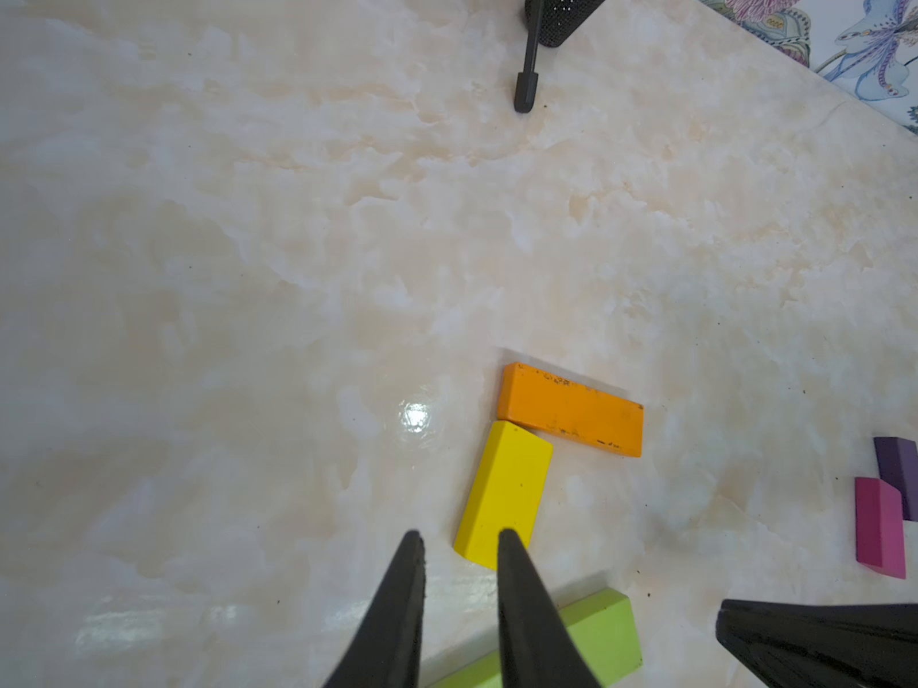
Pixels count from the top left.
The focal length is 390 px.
(1) what's the forward distance to the small purple block located at (903, 476) from the fingertips along the tool axis
Use m. Roughly is fine.
Solution: 0.16 m
(2) Relative to where the hand is now, is the small purple block located at (903, 476) left or right?
Solution: right
(3) fingers to the magenta block located at (877, 527) how far
Use m. Roughly is fine.
Solution: 0.37 m
